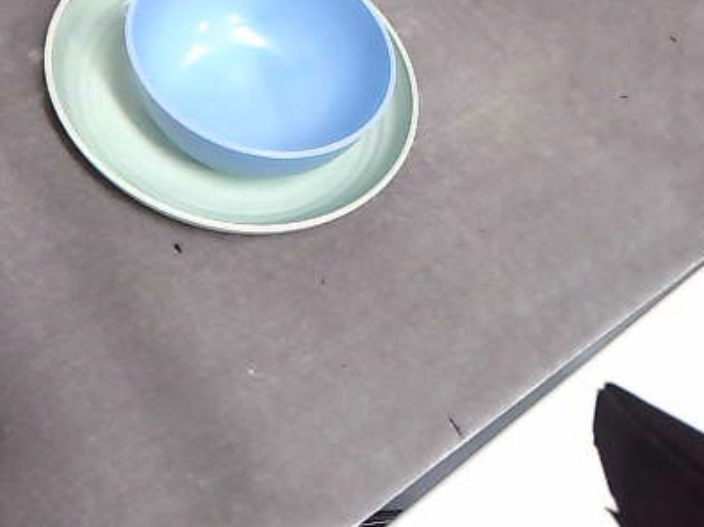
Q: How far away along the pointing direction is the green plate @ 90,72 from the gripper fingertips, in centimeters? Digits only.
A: 32.6
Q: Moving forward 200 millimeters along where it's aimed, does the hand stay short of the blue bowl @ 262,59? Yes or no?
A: Yes
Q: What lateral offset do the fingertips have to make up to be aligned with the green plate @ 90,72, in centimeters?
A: left: 11.2
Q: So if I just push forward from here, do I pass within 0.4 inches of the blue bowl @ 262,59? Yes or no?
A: No
